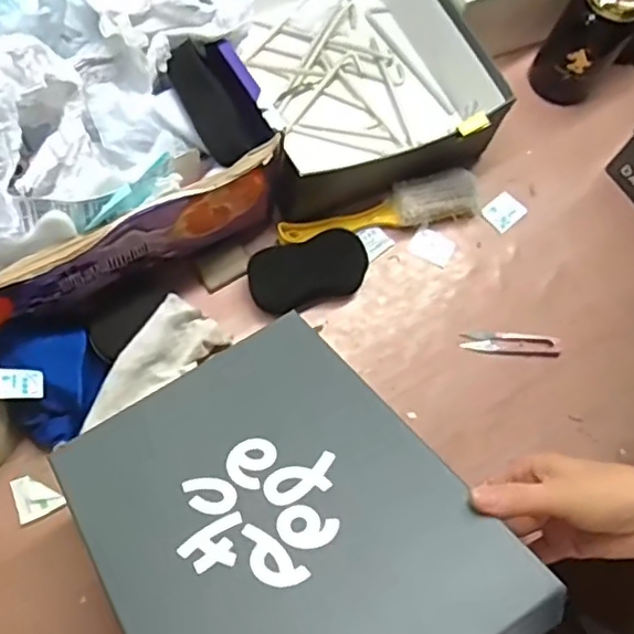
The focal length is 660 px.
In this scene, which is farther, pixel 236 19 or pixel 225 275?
pixel 225 275

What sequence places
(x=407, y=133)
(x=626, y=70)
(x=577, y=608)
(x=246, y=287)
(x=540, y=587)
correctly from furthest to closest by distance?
(x=577, y=608)
(x=626, y=70)
(x=407, y=133)
(x=246, y=287)
(x=540, y=587)

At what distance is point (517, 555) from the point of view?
41.0cm

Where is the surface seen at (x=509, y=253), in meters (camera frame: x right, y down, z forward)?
(0.212, -0.069, 0.768)

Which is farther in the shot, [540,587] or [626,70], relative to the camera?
[626,70]

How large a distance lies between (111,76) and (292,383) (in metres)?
0.331

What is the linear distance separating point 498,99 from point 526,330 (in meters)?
0.250

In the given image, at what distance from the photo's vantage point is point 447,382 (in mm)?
699

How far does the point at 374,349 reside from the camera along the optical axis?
69.8cm

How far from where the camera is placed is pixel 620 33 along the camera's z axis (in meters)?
0.781

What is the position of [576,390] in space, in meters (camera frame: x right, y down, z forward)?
(0.262, 0.076, 0.703)

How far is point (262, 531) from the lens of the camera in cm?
44.1

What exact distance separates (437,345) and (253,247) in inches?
8.72

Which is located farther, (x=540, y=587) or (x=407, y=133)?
(x=407, y=133)

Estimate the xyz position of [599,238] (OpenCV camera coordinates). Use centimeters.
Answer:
(31.4, -8.7, 78.6)

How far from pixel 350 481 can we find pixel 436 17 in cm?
57.1

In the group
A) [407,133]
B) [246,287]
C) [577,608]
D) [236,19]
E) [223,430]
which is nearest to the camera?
[223,430]

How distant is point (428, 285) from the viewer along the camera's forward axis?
0.736m

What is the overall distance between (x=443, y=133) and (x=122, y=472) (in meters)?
0.548

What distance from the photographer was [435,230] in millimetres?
763

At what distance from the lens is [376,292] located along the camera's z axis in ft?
2.395

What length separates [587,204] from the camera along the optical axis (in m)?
0.810

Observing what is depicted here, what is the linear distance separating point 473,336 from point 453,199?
0.493 ft
